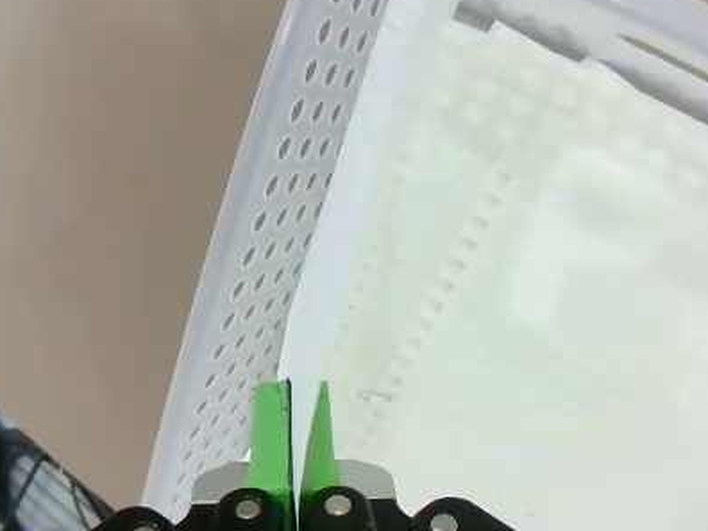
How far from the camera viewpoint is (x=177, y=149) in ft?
0.898

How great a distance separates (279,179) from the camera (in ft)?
0.632

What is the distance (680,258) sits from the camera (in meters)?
0.192

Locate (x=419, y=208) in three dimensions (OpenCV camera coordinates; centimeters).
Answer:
(2.2, -1.9, 21.8)

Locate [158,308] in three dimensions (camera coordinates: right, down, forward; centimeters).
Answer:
(-9.2, 2.0, 29.7)

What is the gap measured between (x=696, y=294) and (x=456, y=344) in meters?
0.084

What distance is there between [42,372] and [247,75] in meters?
0.215

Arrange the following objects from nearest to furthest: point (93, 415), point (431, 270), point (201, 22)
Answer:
point (431, 270)
point (201, 22)
point (93, 415)

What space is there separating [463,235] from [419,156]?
3.0 centimetres

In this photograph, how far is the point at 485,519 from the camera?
0.099 m

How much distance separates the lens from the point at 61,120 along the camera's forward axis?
11.71 inches

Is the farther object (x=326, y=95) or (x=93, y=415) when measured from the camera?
(x=93, y=415)

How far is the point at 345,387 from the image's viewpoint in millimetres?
242

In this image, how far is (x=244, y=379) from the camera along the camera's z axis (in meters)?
0.240

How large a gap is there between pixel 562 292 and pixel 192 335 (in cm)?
12.0

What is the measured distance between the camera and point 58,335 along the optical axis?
0.330 metres

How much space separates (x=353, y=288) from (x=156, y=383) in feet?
0.433

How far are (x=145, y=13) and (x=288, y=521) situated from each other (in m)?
0.238

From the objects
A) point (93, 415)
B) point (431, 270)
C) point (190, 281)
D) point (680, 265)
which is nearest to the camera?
point (680, 265)

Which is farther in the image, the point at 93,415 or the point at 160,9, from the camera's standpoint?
the point at 93,415

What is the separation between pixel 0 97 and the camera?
1.026ft

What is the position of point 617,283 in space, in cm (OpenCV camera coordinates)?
(8.6, 0.6, 20.1)

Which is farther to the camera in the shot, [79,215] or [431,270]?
[79,215]
